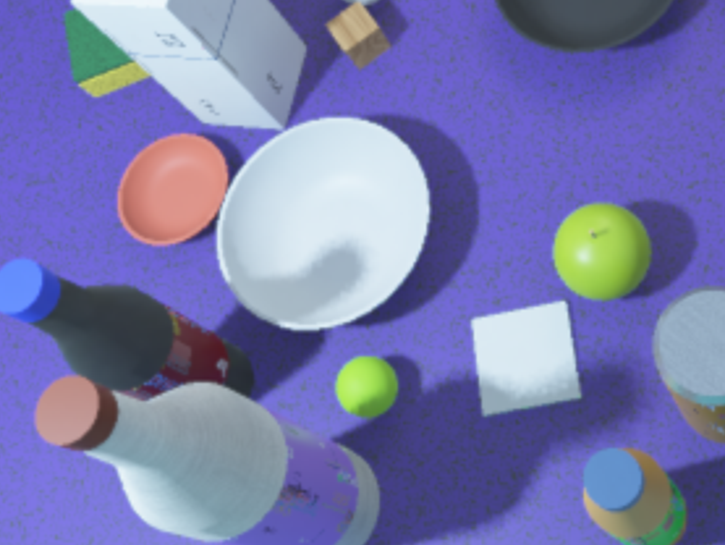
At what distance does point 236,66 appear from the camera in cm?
85.7

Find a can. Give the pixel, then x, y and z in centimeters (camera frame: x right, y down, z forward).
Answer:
[721,362], at (19.1, 4.9, 64.6)

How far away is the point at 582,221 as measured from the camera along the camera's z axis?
0.769 metres

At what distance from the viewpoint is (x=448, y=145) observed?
0.882 meters

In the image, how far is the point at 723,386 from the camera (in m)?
0.642

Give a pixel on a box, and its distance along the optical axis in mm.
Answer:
(192, 17), 797 mm

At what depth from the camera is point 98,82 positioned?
0.982m

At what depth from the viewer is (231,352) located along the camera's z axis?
2.802 ft

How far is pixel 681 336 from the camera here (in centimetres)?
65.8

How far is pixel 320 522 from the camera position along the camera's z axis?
742mm
